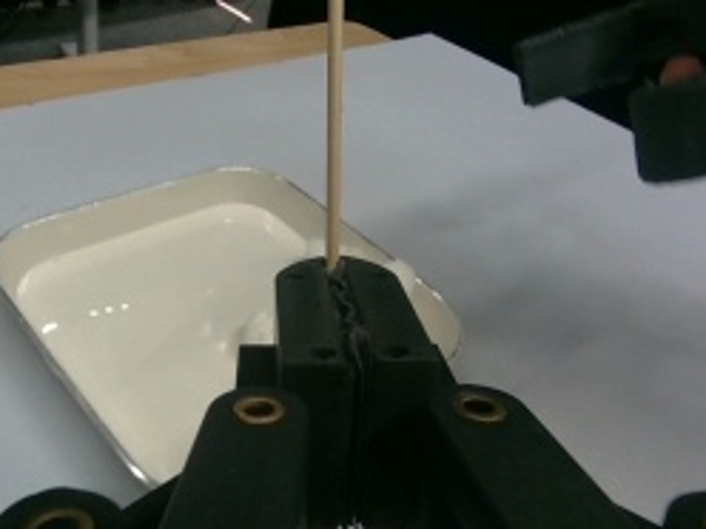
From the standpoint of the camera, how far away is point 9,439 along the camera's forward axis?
18.6 centimetres

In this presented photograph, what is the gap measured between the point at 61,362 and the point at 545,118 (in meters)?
0.419

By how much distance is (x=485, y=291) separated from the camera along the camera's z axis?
0.314m

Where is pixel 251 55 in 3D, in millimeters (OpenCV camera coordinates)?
(-87, -178, 528)

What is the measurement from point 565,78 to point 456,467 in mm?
219

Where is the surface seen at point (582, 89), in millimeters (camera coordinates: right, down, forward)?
(86, -67, 252)

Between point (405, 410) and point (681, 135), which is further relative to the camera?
point (681, 135)

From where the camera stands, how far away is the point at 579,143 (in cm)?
48.6

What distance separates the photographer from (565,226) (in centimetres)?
38.4

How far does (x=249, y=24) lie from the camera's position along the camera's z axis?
7.673 ft

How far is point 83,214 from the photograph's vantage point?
0.257m

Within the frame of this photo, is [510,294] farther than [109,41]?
No

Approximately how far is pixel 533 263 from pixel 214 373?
7.56 inches

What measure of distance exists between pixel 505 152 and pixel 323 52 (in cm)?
20.6

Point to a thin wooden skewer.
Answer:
[331,95]

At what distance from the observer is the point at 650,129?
0.152 meters

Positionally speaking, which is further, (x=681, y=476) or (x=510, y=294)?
(x=510, y=294)

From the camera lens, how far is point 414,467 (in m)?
0.076
